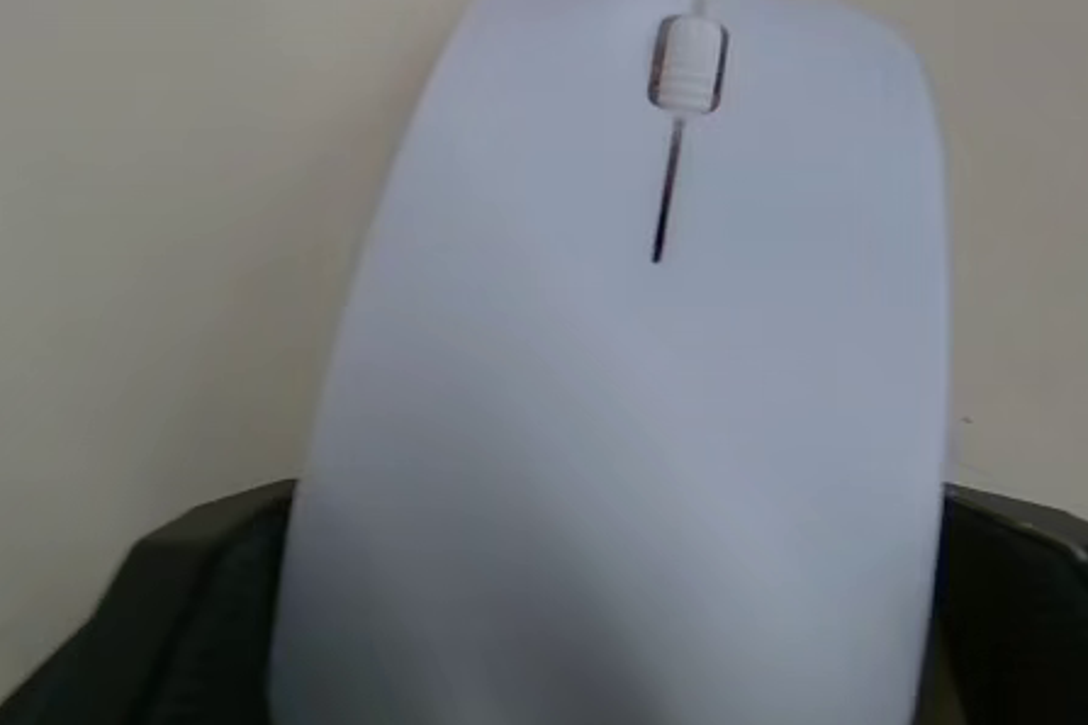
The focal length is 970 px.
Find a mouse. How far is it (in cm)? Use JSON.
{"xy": [609, 563], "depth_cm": 7.2}
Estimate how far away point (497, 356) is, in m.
0.081
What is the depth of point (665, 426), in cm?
7.8
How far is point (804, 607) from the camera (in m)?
0.072
